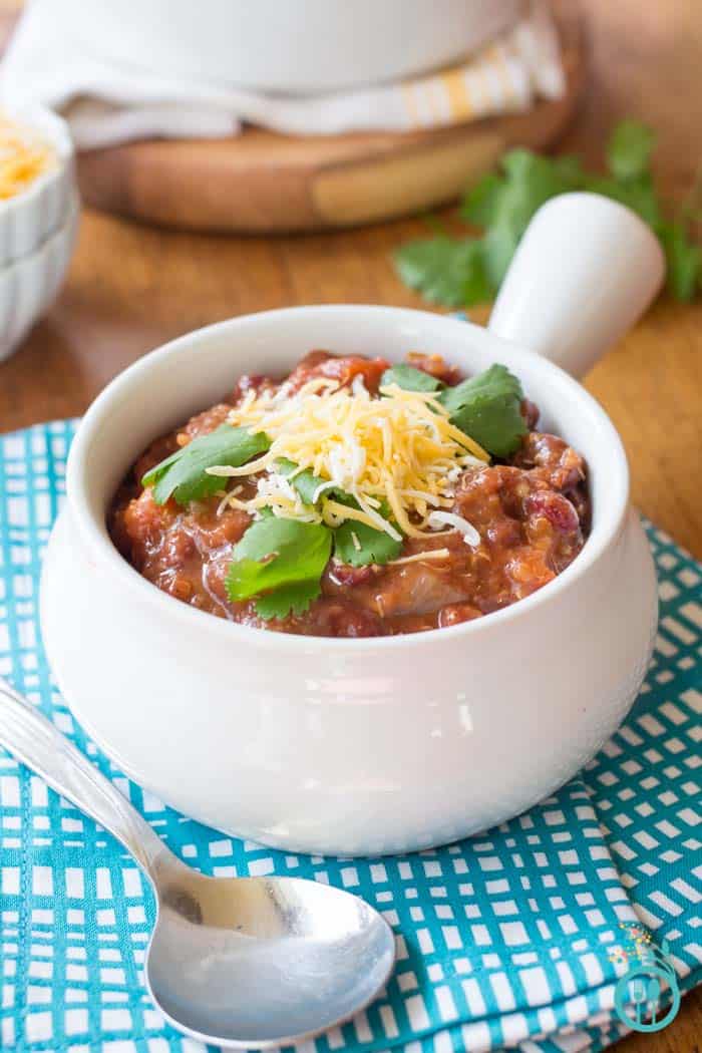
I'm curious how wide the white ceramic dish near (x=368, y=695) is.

Approximately 0.120 metres

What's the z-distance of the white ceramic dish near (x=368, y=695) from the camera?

Approximately 0.421 metres

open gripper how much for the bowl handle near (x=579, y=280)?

Approximately 0.035 metres

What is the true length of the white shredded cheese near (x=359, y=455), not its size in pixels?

Approximately 0.055 metres

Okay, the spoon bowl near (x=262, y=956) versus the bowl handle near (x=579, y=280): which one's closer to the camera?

The spoon bowl

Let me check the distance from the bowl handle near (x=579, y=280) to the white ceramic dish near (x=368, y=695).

Approximately 0.155 metres

